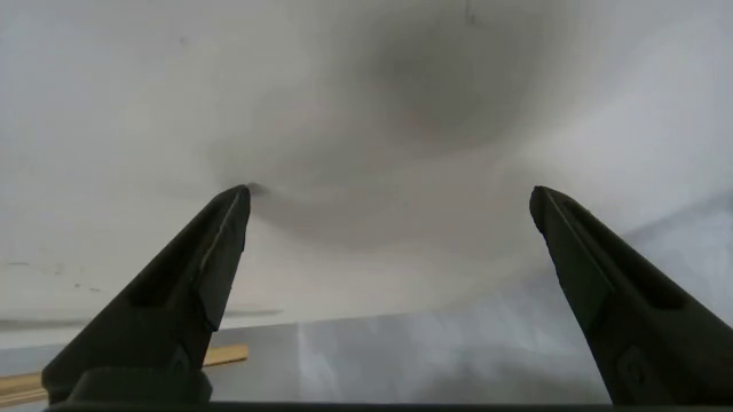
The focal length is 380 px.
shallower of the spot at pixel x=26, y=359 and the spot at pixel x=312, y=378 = the spot at pixel x=26, y=359
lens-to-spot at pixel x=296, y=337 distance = 35.4in
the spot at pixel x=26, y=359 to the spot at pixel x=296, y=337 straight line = 19.5in
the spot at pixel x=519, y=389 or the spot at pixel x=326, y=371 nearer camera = the spot at pixel x=519, y=389
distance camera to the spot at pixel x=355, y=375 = 32.6in
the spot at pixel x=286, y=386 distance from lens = 33.4in
